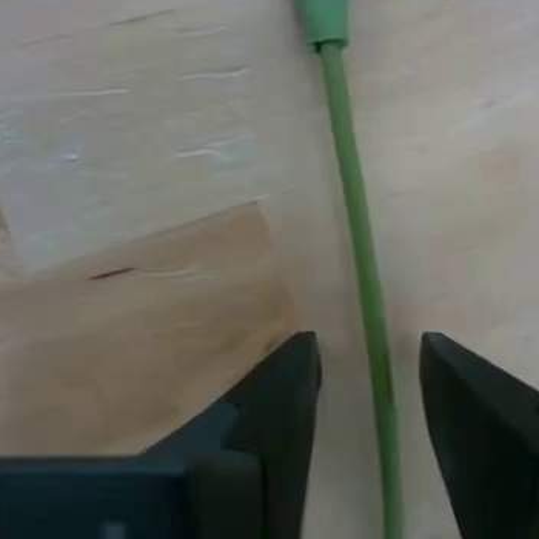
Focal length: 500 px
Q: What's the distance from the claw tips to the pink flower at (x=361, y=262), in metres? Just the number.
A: 0.021
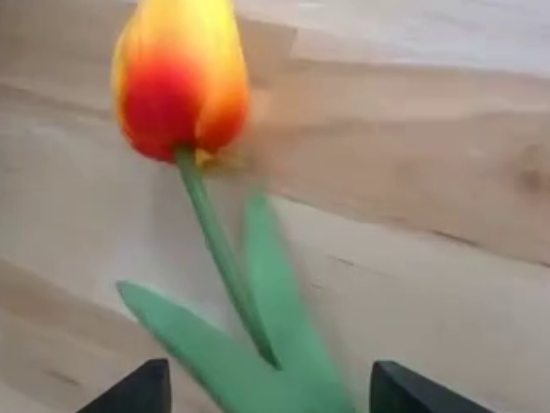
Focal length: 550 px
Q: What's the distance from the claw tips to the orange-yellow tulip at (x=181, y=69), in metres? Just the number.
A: 0.075
